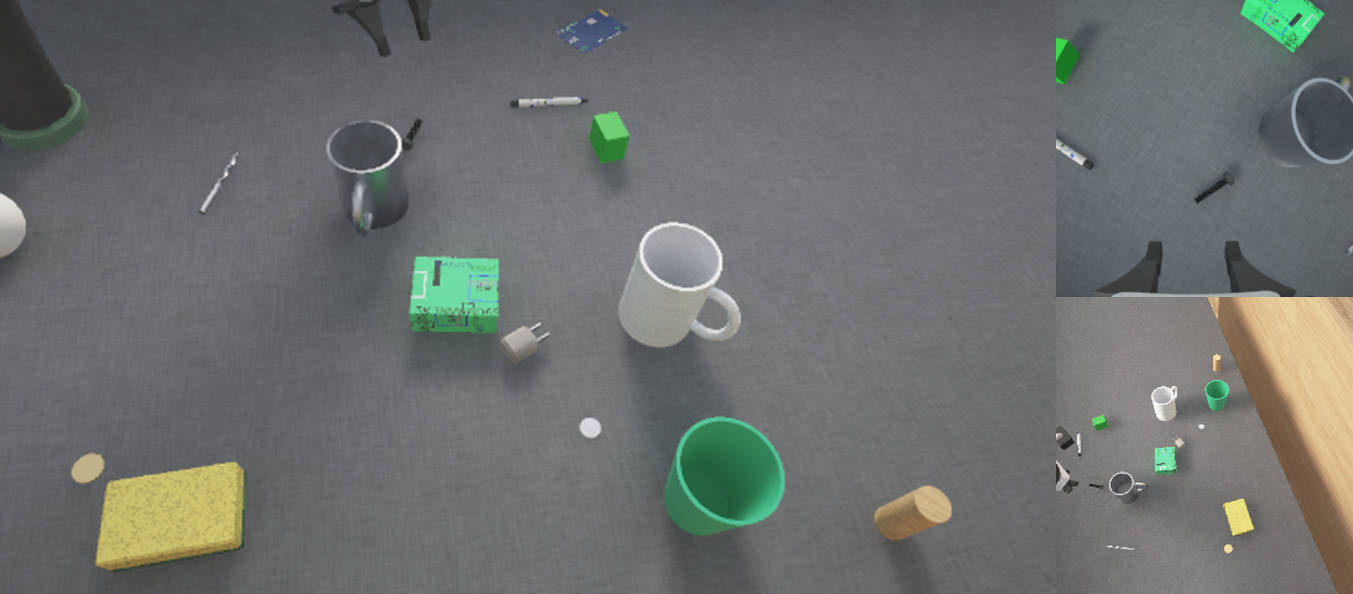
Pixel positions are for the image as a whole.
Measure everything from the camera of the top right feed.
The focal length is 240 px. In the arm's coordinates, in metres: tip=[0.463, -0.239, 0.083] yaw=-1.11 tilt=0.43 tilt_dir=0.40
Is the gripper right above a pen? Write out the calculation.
Pen: pixel (1063, 148)
Where the gripper would land: (1189, 222)
Gap right in the image ≈ -0.134 m
Gap up in the image ≈ 0.077 m
Image right, in the arm's axes = (cos(yaw), sin(yaw)) = (cos(-1.11), sin(-1.11)) = (0.445, -0.896)
Image up, in the arm's axes = (-sin(yaw), cos(yaw)) = (0.896, 0.445)
Move = gap right · image right + gap up · image up = -0.134 · (0.445, -0.896) + 0.077 · (0.896, 0.445) = (0.009, 0.154) m
Target = tip + move = (0.463, -0.239) + (0.009, 0.154) = (0.472, -0.085) m
Distance to move = √(0.009² + 0.154²) = 0.154 m
Lined up (within 0.02 m)? 0.154 ≥ 0.02, so no
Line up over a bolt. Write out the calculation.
Bolt: pixel (1216, 186)
Where the gripper would land: (1189, 222)
Gap right in the image ≈ 0.026 m
Gap up in the image ≈ 0.036 m
Image right, in the arm's axes = (cos(yaw), sin(yaw)) = (cos(-1.11), sin(-1.11)) = (0.445, -0.896)
Image up, in the arm's axes = (-sin(yaw), cos(yaw)) = (0.896, 0.445)
Move = gap right · image right + gap up · image up = 0.026 · (0.445, -0.896) + 0.036 · (0.896, 0.445) = (0.044, -0.007) m
Target = tip + move = (0.463, -0.239) + (0.044, -0.007) = (0.507, -0.246) m
Distance to move = √(0.044² + (-0.007)²) = 0.045 m
Lined up already (within 0.02 m)? 0.045 ≥ 0.02, so no
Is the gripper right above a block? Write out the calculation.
Block: pixel (1057, 60)
Where the gripper would land: (1189, 222)
Gap right in the image ≈ -0.138 m
Gap up in the image ≈ 0.167 m
Image right, in the arm's axes = (cos(yaw), sin(yaw)) = (cos(-1.11), sin(-1.11)) = (0.445, -0.896)
Image up, in the arm's axes = (-sin(yaw), cos(yaw)) = (0.896, 0.445)
Move = gap right · image right + gap up · image up = -0.138 · (0.445, -0.896) + 0.167 · (0.896, 0.445) = (0.088, 0.198) m
Target = tip + move = (0.463, -0.239) + (0.088, 0.198) = (0.551, -0.041) m
Distance to move = √(0.088² + 0.198²) = 0.217 m
Lined up (within 0.02 m)? 0.217 ≥ 0.02, so no
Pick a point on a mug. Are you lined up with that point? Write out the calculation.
Mug: pixel (1316, 123)
Where the gripper would land: (1189, 222)
Gap right in the image ≈ 0.137 m
Gap up in the image ≈ 0.105 m
Image right, in the arm's axes = (cos(yaw), sin(yaw)) = (cos(-1.11), sin(-1.11)) = (0.445, -0.896)
Image up, in the arm's axes = (-sin(yaw), cos(yaw)) = (0.896, 0.445)
Move = gap right · image right + gap up · image up = 0.137 · (0.445, -0.896) + 0.105 · (0.896, 0.445) = (0.155, -0.076) m
Target = tip + move = (0.463, -0.239) + (0.155, -0.076) = (0.618, -0.315) m
Distance to move = √(0.155² + (-0.076)²) = 0.173 m
Lined up (within 0.02 m)? 0.173 ≥ 0.02, so no
